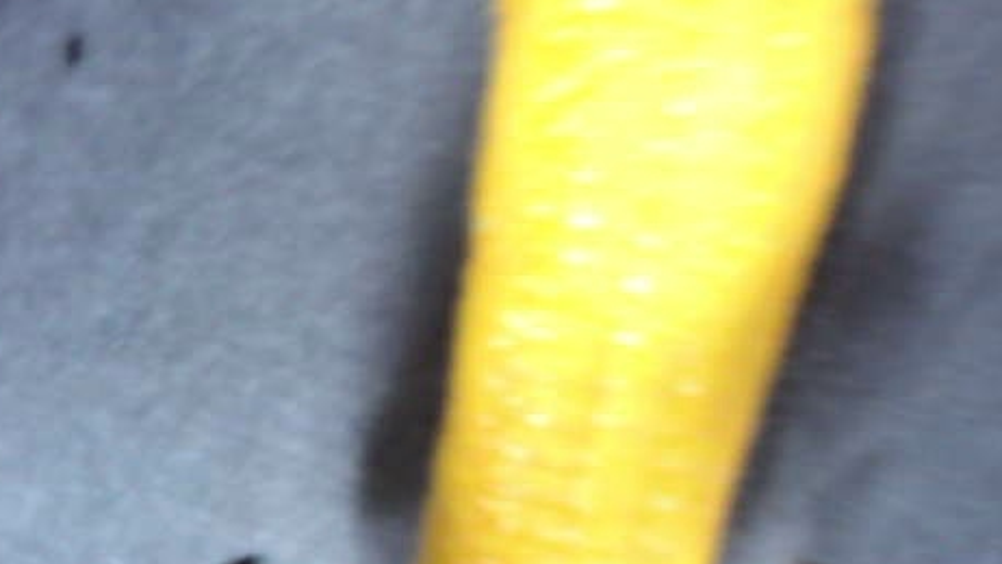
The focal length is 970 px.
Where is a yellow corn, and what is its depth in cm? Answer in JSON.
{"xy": [684, 37], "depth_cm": 10.2}
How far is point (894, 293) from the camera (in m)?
0.138
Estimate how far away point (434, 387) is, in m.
0.146
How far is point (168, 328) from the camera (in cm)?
14.9
